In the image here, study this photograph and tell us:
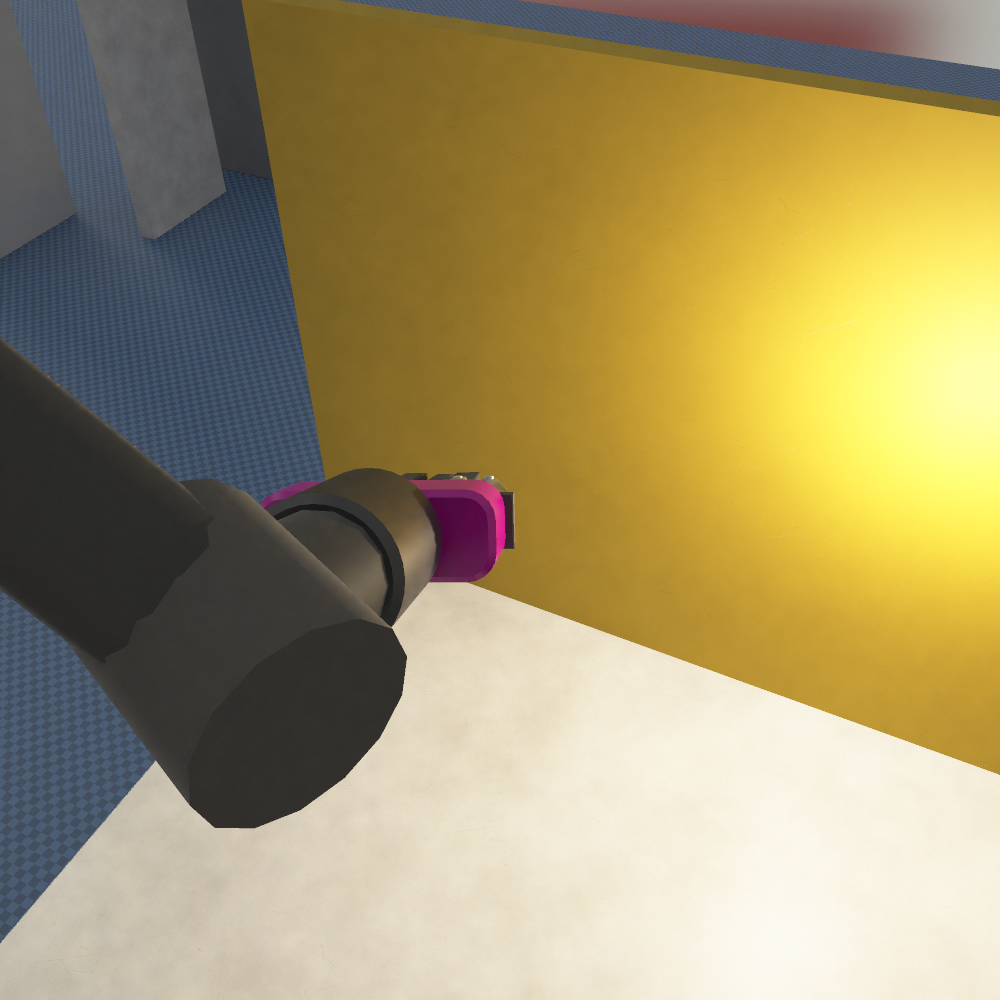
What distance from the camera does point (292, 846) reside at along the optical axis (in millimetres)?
762

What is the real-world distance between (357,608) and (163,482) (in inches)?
2.15

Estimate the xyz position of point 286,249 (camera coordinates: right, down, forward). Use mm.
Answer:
(-165, -193, 791)

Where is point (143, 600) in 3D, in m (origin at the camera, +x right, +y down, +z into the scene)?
(-0.078, 0.022, 0.223)

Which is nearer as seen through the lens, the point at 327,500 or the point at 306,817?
the point at 327,500

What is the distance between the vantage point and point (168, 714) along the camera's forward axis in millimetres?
214

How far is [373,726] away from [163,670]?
0.055 metres

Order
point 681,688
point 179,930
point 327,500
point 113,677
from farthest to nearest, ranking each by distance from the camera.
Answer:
point 681,688 > point 179,930 > point 327,500 > point 113,677

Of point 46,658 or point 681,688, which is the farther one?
point 46,658

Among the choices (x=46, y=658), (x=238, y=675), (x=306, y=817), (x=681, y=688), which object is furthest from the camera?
(x=46, y=658)

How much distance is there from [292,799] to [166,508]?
0.074 m

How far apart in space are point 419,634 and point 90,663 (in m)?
0.674

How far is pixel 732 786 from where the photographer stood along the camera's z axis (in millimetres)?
793

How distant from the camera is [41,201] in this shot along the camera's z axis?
296.5 centimetres

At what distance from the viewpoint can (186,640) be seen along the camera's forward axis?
217 millimetres

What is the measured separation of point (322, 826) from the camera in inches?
30.45

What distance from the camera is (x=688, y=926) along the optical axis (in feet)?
2.340

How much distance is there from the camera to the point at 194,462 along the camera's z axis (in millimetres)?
2240

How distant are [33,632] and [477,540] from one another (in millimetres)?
1750

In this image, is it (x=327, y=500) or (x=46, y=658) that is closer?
(x=327, y=500)

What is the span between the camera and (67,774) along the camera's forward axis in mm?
1671

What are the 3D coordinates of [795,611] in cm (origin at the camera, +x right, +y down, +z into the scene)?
(22.6, 8.5, 78.7)
